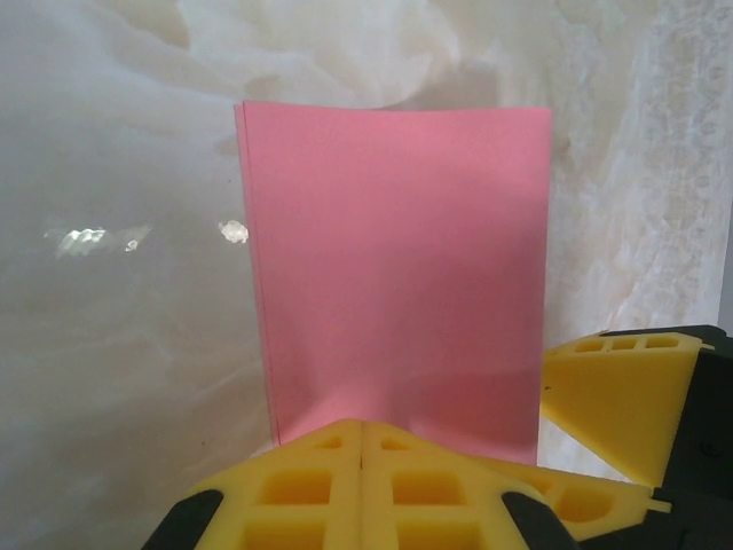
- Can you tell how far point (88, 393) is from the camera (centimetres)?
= 7.2
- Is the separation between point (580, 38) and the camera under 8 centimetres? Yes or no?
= No
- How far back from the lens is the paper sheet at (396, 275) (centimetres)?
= 11.2
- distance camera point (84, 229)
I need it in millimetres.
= 69
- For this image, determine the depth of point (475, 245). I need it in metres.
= 0.120
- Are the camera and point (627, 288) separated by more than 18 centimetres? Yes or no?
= Yes
